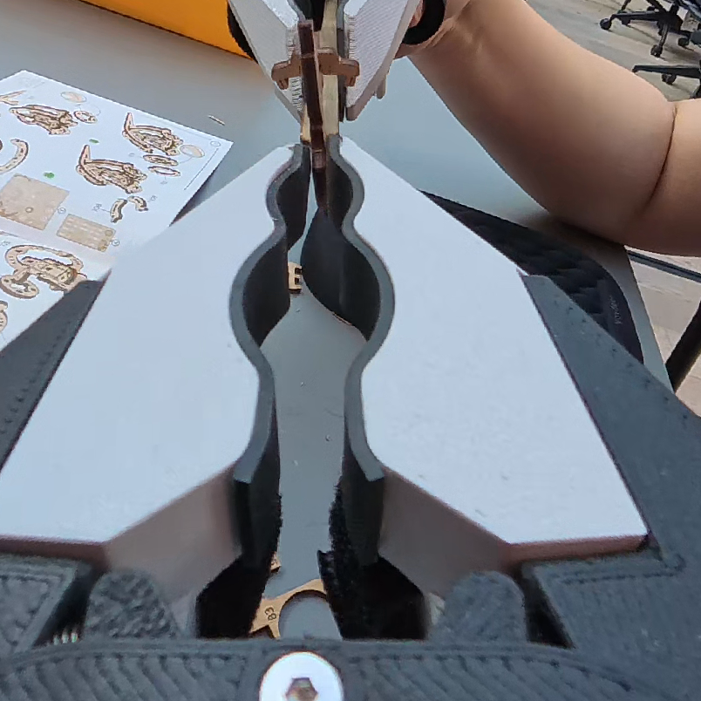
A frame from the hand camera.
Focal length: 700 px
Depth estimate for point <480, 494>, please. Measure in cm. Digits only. 7
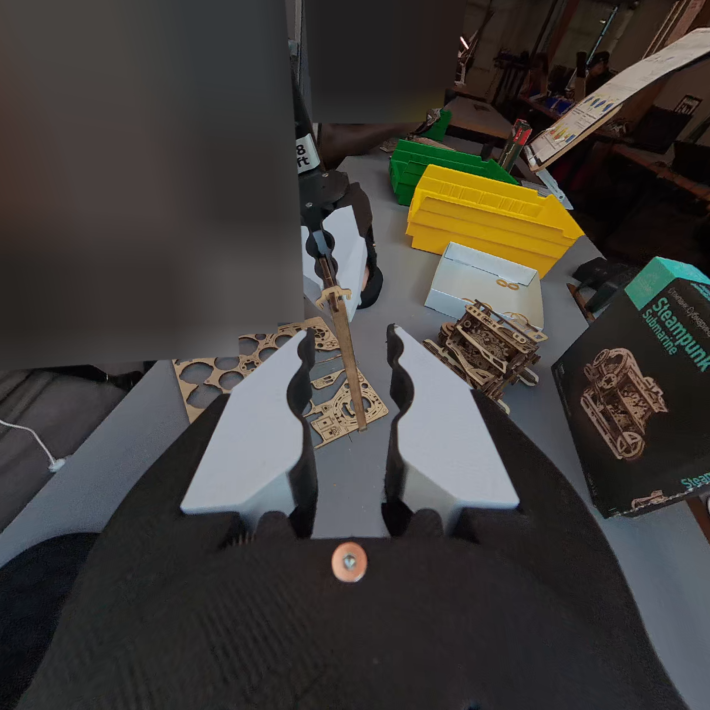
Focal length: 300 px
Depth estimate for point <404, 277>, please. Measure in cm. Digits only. 51
